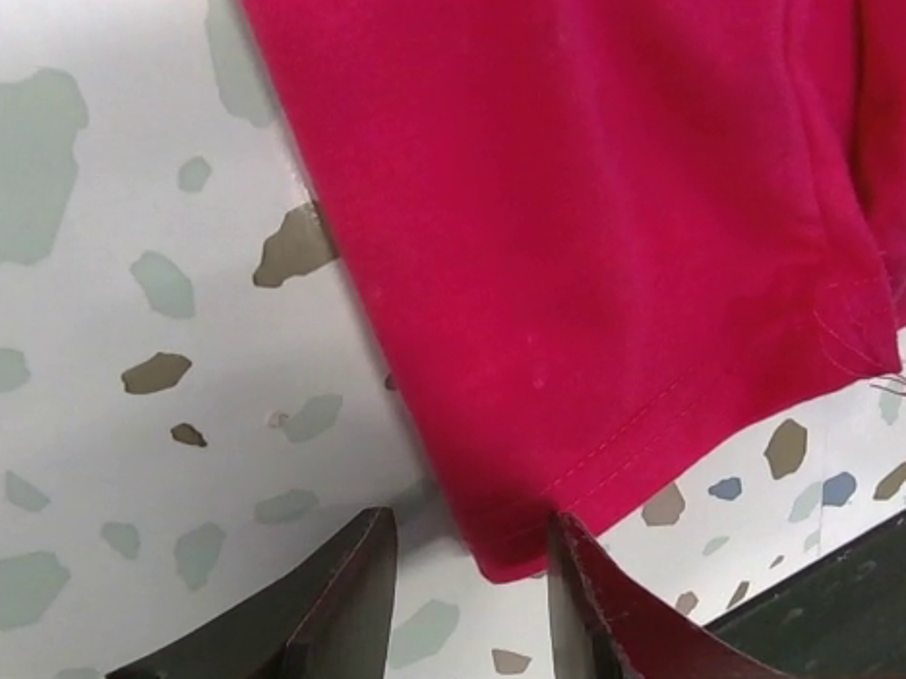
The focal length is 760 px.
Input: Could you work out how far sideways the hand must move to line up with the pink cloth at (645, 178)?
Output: right by 3.4 centimeters
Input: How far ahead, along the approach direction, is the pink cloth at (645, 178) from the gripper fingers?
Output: roughly 4.3 centimeters
